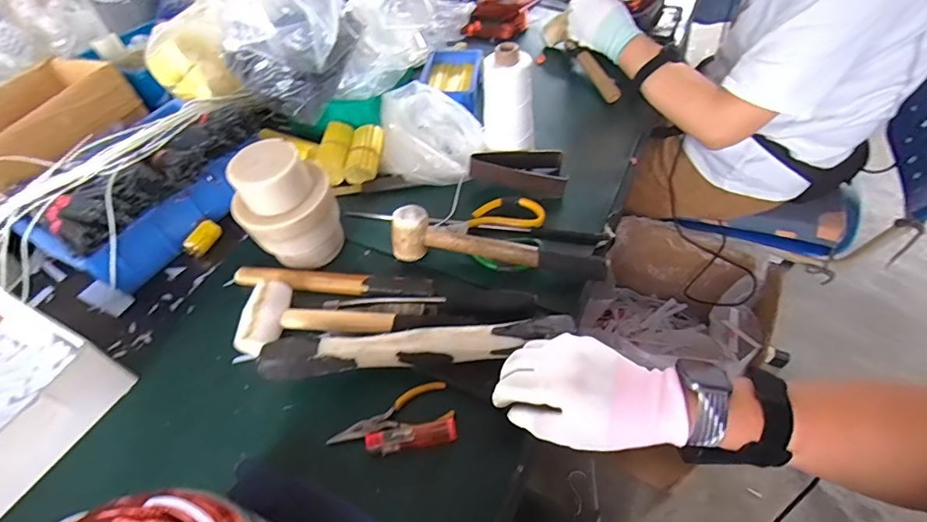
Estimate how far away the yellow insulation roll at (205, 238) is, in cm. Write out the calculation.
Edges: (216, 223), (188, 254)
Physical size across the line of sight ~ 5.9 cm
Apparent size = sqrt((216 - 188)**2 + (254 - 223)**2) = 42 px
Focal length ~ 460 px
Depth = focal length * physical size / apparent size = 460 * 5.9 / 42 = 64.6 cm
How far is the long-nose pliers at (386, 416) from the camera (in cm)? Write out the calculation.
Edges: (336, 444), (438, 381)
Physical size across the line of sight ~ 11.8 cm
Apparent size = sqrt((438 - 336)**2 + (444 - 381)**2) = 120 px
Depth = focal length * physical size / apparent size = 460 * 11.8 / 120 = 45.2 cm
